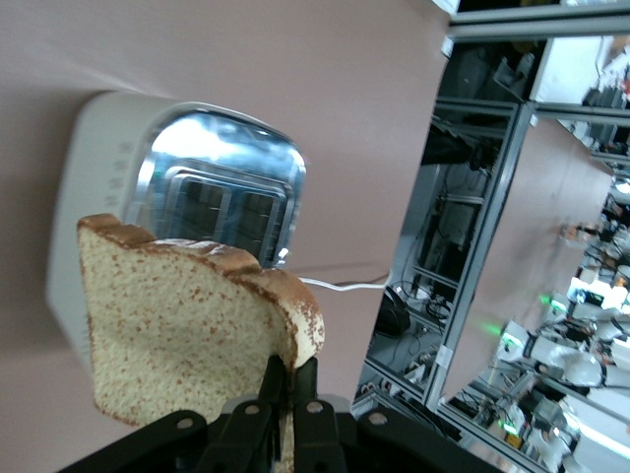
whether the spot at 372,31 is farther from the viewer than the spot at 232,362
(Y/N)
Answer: Y
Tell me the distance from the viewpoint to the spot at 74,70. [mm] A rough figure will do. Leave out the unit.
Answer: 345
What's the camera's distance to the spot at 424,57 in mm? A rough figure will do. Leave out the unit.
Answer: 712
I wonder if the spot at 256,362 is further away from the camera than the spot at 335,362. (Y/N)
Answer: N
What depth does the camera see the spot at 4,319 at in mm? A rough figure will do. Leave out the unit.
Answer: 369
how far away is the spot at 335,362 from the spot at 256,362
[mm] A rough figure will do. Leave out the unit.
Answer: 700
